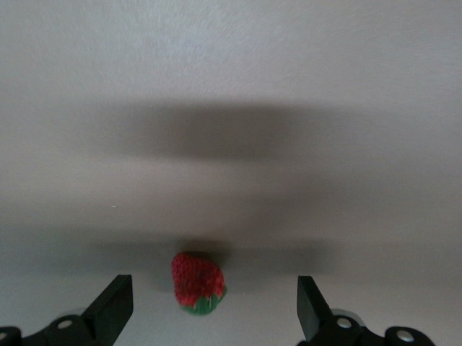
The strawberry at x=198, y=277 has a depth from the camera of 16.5 cm.
The true width of the strawberry at x=198, y=277 is 3.0 cm.
